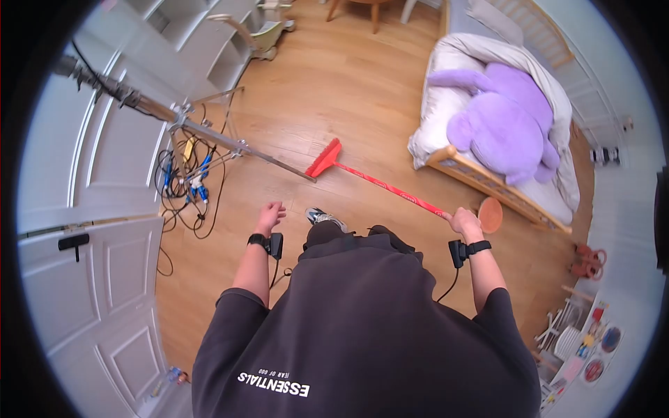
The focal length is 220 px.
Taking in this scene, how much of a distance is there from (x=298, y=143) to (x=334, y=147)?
0.28m

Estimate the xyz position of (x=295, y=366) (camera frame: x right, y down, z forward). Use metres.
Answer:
(-0.054, 0.160, 0.190)

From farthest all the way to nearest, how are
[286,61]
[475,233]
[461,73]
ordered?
1. [286,61]
2. [461,73]
3. [475,233]

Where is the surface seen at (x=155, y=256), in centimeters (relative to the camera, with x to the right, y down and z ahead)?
(-166.8, 32.1, 131.1)

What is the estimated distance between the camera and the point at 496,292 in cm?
29.5

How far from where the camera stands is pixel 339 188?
1455mm

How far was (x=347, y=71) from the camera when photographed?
1.36 meters

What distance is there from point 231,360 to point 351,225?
1206 millimetres

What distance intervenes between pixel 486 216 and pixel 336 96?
1434 mm

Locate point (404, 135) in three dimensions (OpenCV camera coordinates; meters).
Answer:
(0.447, -0.643, 1.494)

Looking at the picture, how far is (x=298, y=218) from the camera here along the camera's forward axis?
4.498 feet

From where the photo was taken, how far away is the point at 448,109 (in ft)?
3.32

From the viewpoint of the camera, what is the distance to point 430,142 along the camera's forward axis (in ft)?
3.50

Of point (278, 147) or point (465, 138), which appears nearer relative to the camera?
point (465, 138)

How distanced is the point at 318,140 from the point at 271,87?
60.6 cm

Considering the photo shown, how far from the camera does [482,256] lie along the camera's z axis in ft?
1.37

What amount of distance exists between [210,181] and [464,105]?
1761mm

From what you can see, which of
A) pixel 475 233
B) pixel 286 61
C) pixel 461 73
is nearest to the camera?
pixel 475 233

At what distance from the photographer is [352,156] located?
1.44 metres

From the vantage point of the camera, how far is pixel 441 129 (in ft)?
3.36

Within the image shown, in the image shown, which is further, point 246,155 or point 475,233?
point 246,155

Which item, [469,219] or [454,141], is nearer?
[469,219]

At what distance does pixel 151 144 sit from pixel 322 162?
52.74 inches
